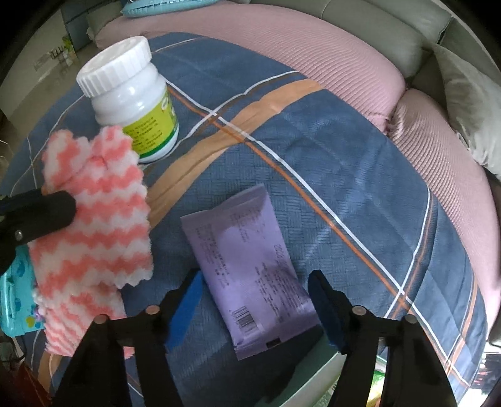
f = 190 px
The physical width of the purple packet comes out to 5.4 centimeters.
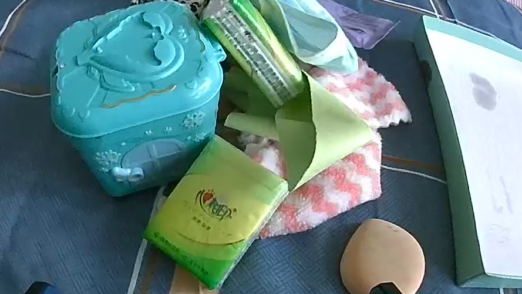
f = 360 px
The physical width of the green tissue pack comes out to 4.6 centimeters.
